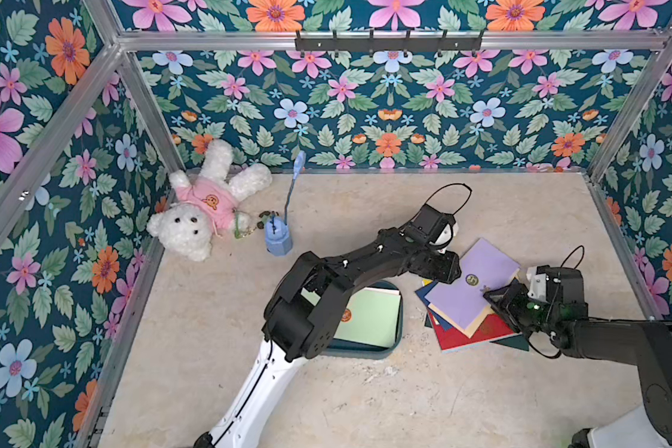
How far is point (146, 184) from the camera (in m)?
1.123
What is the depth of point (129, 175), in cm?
105.2
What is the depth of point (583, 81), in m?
1.047
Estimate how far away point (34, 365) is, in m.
0.753
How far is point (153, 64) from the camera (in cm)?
100.6
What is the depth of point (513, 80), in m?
1.051
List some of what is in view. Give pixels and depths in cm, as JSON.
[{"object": "white teddy bear pink shirt", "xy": [199, 209], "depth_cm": 101.9}, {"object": "metal hook rail", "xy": [406, 43], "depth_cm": 93.9}]
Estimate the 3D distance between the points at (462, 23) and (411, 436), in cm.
83.8
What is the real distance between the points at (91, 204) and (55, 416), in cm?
40.4
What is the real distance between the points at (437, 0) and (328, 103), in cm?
35.5
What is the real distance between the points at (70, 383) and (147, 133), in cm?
59.9
